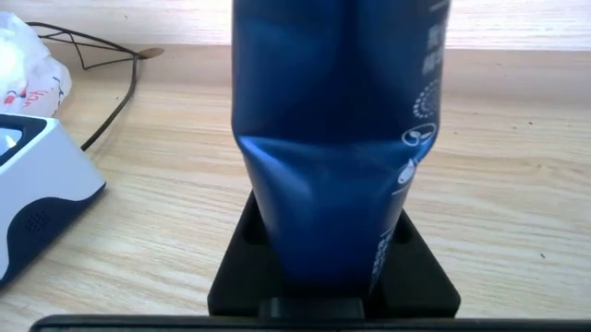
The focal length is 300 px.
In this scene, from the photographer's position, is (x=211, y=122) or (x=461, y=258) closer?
(x=461, y=258)

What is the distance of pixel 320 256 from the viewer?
0.203 ft

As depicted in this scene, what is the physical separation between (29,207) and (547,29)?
50.4 centimetres

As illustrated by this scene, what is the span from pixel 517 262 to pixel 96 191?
29.9cm

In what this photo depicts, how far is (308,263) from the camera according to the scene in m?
0.06

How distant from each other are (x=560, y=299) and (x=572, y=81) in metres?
0.25

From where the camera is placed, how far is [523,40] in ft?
1.14

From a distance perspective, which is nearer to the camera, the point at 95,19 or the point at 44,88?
the point at 44,88

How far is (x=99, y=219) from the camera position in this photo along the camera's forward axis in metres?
0.23

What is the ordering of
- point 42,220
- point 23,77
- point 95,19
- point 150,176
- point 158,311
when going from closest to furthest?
point 158,311 < point 42,220 < point 150,176 < point 23,77 < point 95,19

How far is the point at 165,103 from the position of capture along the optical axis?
368 millimetres

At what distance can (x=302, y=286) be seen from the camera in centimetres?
6.8

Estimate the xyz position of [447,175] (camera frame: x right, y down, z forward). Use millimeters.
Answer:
(115, 8, 230)

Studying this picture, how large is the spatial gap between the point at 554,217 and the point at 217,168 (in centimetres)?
24.6

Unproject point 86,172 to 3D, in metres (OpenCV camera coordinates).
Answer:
(-0.161, 0.006, 0.234)

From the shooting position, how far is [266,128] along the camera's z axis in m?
0.05

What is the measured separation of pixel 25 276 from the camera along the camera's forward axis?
0.20 m

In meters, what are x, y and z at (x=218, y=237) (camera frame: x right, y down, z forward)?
(-0.053, 0.050, 0.210)

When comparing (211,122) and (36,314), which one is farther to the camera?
(211,122)

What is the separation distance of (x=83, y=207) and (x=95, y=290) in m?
0.08

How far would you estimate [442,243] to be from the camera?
0.19 metres

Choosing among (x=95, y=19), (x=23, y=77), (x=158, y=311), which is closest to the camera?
(x=158, y=311)

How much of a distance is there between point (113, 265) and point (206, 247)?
62 mm
